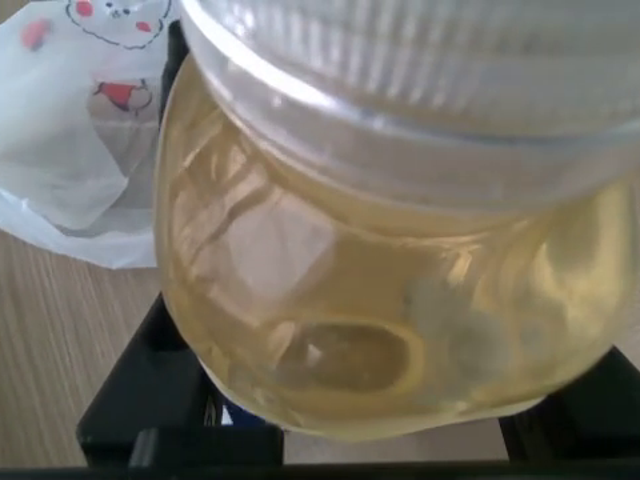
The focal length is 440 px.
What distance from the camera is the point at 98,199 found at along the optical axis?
358 millimetres

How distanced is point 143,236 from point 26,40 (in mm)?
178

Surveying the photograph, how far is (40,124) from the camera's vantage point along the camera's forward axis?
0.367 metres

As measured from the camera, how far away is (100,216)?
0.350 meters

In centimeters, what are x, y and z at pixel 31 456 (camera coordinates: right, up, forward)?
(-17.7, -13.3, 25.8)

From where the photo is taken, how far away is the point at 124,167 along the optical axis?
0.393m

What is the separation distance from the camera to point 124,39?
0.351 metres

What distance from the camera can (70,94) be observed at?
37.3cm

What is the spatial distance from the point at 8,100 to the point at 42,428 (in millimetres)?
250

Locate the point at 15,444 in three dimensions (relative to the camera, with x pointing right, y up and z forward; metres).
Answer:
(-0.187, -0.126, 0.258)

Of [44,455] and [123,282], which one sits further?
[123,282]

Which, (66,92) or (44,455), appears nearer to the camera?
(44,455)

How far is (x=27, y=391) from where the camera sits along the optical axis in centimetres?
27.6

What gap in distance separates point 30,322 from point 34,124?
0.572ft

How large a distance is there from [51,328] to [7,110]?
182mm

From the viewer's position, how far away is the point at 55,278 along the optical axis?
322mm
